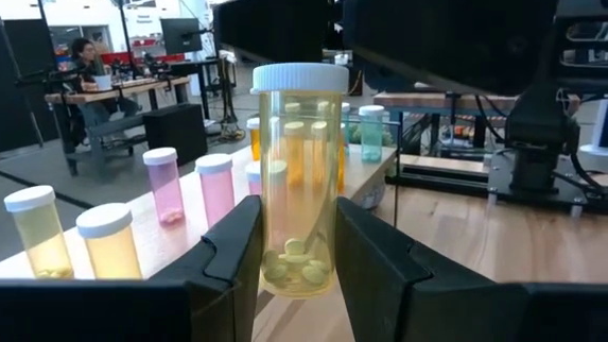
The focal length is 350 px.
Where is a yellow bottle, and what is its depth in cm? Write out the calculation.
Location: (300, 88)
Edge pixels: (300, 64), (300, 297)
Apparent size = 297 - 64 = 233 px
True size ≈ 6.4 cm
Depth = focal length · true size / apparent size = 350 · 6.4 / 233 = 9.6 cm
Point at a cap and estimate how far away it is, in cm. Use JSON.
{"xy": [102, 220], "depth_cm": 17.3}
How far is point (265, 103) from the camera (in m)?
0.096
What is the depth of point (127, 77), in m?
3.543
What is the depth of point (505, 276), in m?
0.402
